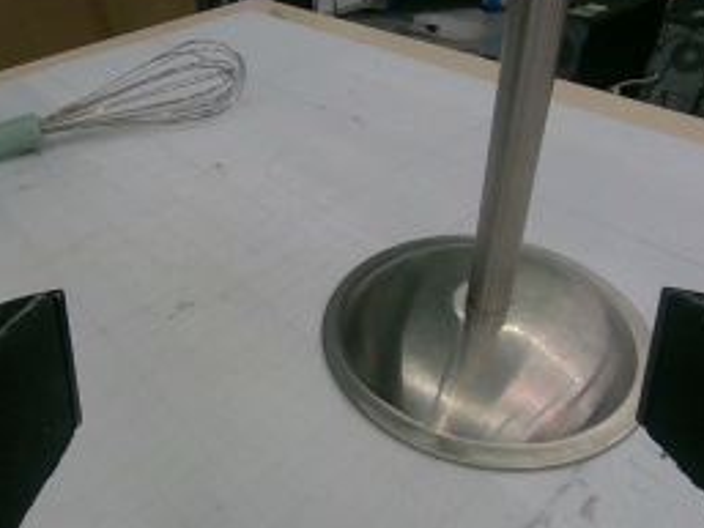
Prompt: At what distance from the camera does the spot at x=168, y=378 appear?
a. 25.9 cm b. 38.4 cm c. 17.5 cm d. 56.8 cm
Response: a.

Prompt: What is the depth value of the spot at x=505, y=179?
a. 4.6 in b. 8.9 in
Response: b.

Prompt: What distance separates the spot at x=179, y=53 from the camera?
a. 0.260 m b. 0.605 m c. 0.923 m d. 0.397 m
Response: b.

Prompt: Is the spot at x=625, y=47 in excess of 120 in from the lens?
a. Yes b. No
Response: b.

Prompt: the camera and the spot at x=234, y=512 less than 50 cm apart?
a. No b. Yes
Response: b.

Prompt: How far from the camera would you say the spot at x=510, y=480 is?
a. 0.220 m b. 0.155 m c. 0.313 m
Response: a.

